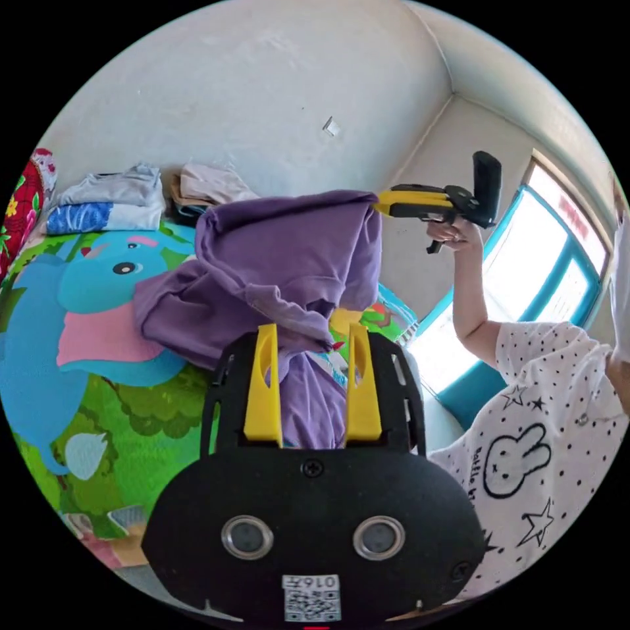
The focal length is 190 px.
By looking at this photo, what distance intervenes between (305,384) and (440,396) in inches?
102.99

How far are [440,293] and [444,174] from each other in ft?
4.647

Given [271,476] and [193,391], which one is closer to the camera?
[271,476]

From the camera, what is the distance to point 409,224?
6.024ft

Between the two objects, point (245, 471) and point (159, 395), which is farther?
point (159, 395)

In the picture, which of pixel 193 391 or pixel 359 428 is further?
pixel 193 391

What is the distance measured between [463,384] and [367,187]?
2.621 m

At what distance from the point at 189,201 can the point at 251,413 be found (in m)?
0.783

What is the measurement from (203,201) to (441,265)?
2169 millimetres

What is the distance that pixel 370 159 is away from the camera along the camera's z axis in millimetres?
1378

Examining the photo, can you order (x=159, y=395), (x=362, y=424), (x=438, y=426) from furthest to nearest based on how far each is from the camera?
(x=438, y=426)
(x=159, y=395)
(x=362, y=424)

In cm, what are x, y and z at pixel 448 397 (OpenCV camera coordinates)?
(179.6, 109.6, 195.1)

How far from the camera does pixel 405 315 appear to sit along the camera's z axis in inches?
36.22

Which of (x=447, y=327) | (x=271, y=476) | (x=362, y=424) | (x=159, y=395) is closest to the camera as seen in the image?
(x=271, y=476)

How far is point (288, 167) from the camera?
105.4 cm

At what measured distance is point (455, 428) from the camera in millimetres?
1736

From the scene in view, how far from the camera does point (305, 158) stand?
3.511ft

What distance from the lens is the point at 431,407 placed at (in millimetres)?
1846

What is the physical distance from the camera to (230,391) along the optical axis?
73 mm

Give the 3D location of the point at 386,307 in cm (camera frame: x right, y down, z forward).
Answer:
(33.3, -3.6, 83.3)

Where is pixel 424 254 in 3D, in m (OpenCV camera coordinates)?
(1.221, -0.687, 1.814)

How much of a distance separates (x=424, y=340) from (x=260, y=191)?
247.3 centimetres

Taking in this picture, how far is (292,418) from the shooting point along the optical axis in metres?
0.240
